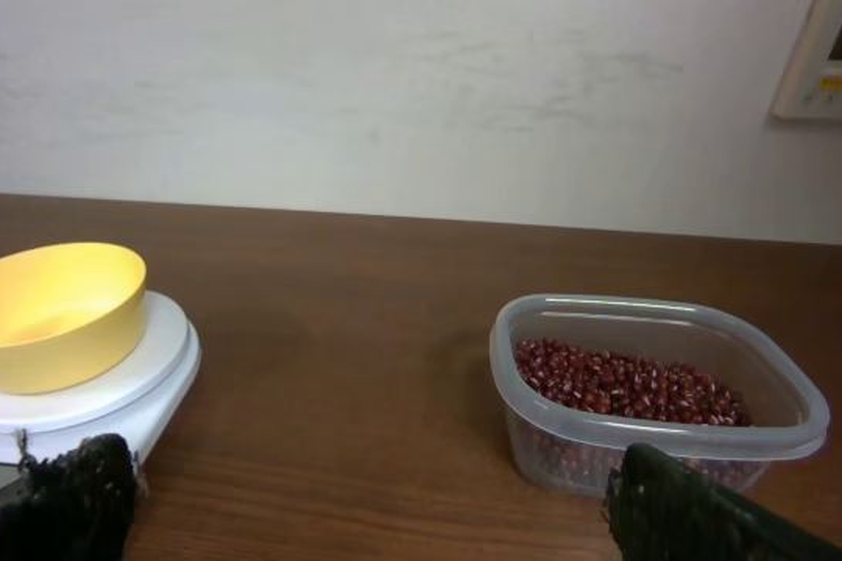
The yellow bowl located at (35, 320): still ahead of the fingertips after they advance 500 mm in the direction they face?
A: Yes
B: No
B
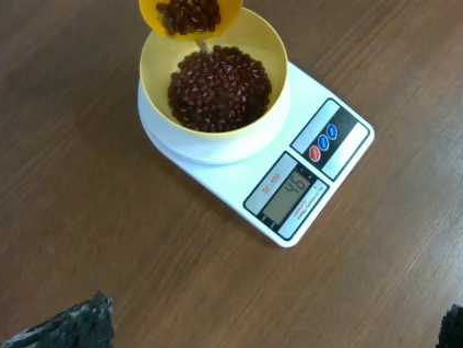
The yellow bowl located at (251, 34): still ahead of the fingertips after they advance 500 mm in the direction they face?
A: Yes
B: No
B
